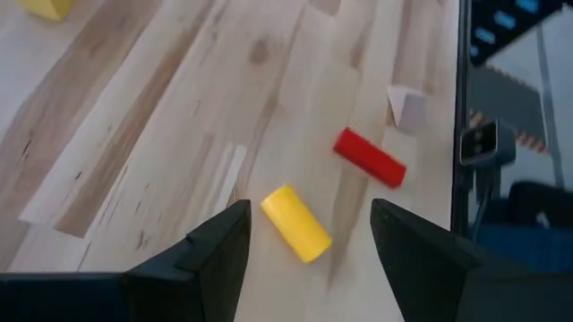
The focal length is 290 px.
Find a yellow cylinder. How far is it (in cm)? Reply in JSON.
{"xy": [307, 237], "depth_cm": 22.7}
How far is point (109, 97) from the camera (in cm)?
24.2
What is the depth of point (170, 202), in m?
0.23
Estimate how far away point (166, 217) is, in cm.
22.6
